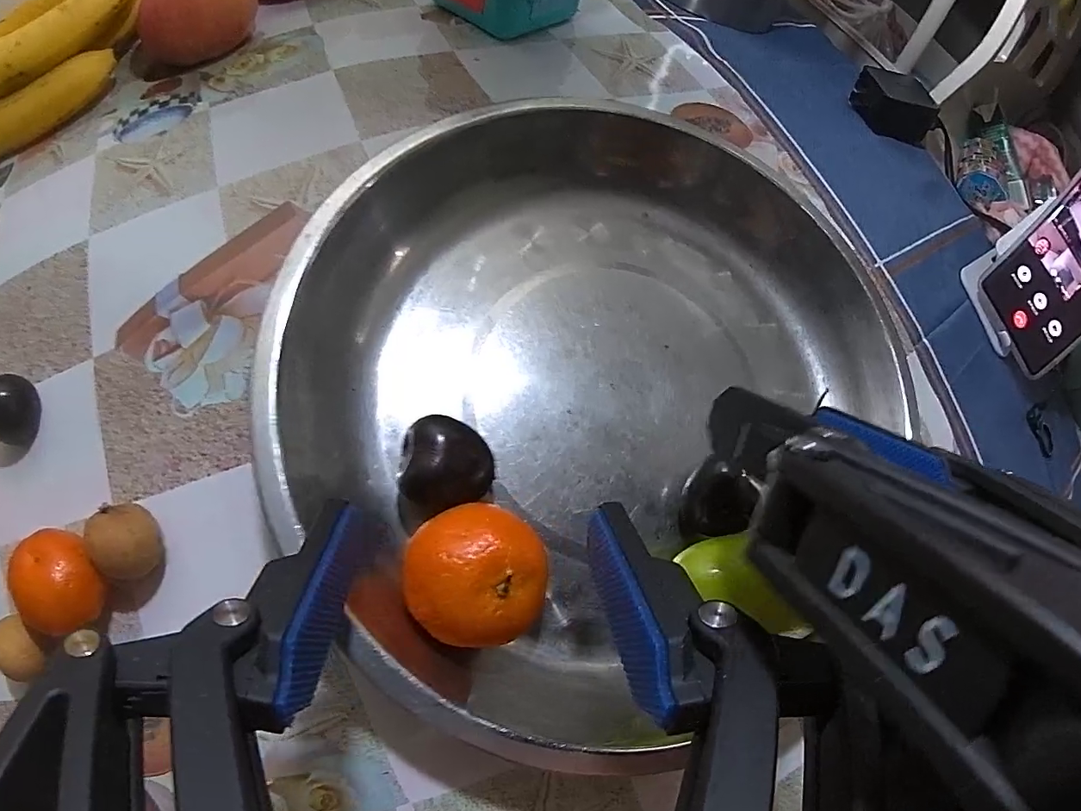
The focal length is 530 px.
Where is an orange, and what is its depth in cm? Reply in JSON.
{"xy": [475, 576], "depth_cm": 12.4}
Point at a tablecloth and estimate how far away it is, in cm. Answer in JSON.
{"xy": [29, 300], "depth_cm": 17.9}
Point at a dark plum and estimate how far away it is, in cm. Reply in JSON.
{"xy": [12, 409], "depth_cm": 14.5}
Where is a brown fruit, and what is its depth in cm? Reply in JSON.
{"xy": [124, 541], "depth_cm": 13.1}
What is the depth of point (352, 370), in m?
0.172
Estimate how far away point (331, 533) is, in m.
0.101
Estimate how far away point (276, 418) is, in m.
0.139
